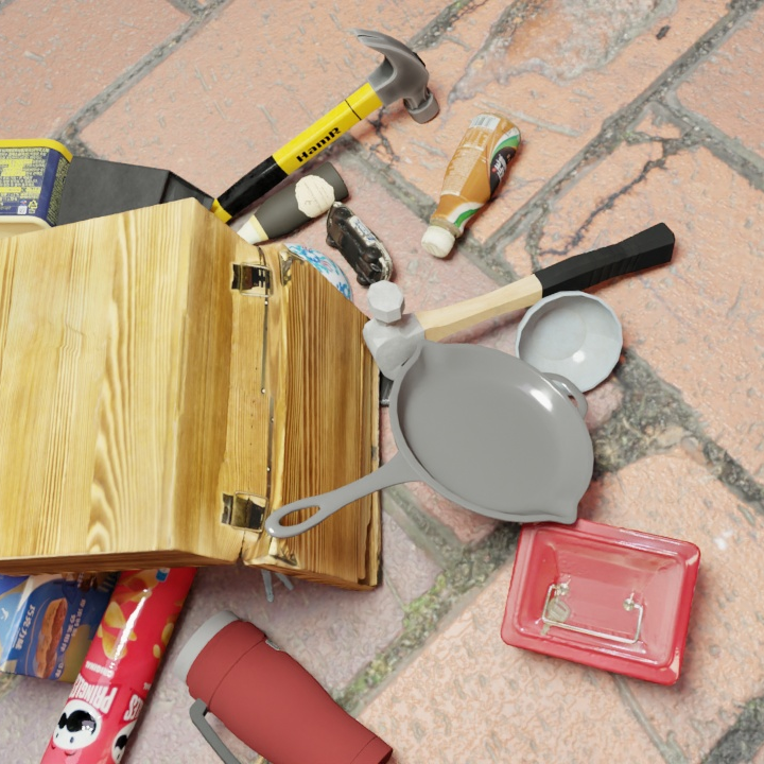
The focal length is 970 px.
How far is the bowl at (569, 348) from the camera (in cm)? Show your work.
Edge pixels: (525, 312), (618, 359)
True span: about 10.3 cm
Span in pixels = sqrt((618 - 525)^2 + (359 - 312)^2) = 104 px
Distance = focal length * true span / span in pixels = 970 * 10.3 / 104 = 96.1 cm
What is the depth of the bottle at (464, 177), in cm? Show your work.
Edge pixels: (504, 117), (434, 257)
True span: about 16.9 cm
Span in pixels = sqrt((504 - 434)^2 + (257 - 117)^2) = 157 px
Distance = focal length * true span / span in pixels = 970 * 16.9 / 157 = 104.4 cm
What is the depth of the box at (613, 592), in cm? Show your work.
Edge pixels: (509, 582), (690, 620)
True span: about 16.4 cm
Span in pixels = sqrt((690 - 509)^2 + (620 - 582)^2) = 185 px
Distance = focal length * true span / span in pixels = 970 * 16.4 / 185 = 86.0 cm
